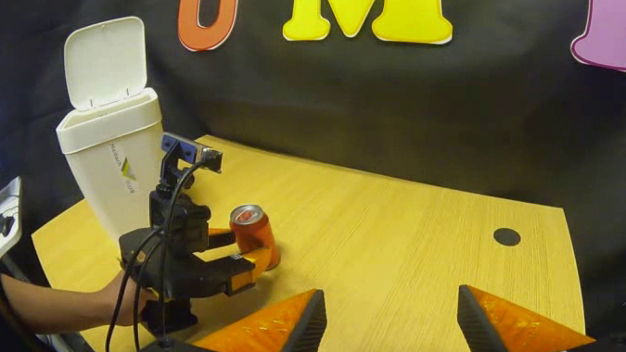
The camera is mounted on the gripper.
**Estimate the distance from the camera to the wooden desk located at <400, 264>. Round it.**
The wooden desk located at <400, 264> sits about 17 in away.

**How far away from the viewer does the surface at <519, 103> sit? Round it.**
It's roughly 16 in from the lens.

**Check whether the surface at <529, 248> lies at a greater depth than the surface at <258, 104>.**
no

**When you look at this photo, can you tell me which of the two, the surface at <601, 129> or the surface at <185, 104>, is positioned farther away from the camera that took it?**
That would be the surface at <185, 104>.

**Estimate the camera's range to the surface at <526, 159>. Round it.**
About 18 in.

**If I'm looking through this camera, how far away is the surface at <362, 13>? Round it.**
Somewhere near 18 in.

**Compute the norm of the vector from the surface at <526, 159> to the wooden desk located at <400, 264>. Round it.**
Somewhere around 13 in.

